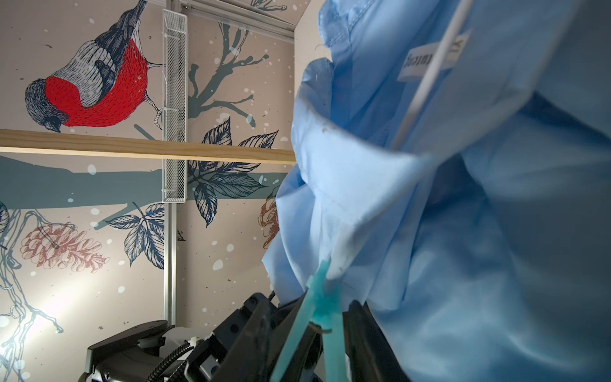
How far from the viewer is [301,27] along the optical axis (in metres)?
0.663

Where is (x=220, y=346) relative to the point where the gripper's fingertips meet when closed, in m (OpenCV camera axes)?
(-0.064, 0.058, 0.063)

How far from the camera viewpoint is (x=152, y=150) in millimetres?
321

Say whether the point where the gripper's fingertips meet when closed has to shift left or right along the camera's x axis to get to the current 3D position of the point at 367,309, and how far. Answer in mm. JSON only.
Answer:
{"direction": "right", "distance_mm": 43}

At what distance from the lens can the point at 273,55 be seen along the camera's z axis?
750 millimetres

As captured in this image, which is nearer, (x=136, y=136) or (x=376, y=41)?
(x=376, y=41)

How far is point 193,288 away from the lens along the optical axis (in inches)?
26.44

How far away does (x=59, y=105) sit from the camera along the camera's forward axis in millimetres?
535

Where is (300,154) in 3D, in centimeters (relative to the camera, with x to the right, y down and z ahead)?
(-0.3, -1.5, 10.2)

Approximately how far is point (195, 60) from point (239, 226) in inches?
19.77

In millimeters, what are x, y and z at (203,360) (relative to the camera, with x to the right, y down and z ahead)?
(-73, 113, 151)

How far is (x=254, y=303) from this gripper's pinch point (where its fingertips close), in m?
0.112

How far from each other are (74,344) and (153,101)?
25.41 inches

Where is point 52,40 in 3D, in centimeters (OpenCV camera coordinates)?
(-62.4, -33.9, 52.5)

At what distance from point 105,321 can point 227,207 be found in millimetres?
425

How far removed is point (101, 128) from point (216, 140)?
11.24 inches

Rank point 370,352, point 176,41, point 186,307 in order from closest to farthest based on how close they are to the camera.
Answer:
point 370,352, point 176,41, point 186,307

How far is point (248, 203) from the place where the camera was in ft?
2.403

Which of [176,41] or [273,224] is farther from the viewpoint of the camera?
[273,224]

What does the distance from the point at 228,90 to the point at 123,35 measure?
0.287 metres

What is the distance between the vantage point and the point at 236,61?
2.303 ft

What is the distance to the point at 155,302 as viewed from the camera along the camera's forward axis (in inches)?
24.93

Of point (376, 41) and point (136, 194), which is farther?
point (136, 194)

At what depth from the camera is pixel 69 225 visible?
550 millimetres

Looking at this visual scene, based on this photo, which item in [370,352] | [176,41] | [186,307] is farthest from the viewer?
[186,307]

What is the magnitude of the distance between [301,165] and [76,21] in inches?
32.38

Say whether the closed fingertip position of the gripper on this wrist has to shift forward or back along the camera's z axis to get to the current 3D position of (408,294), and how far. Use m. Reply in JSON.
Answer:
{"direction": "forward", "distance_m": 0.059}
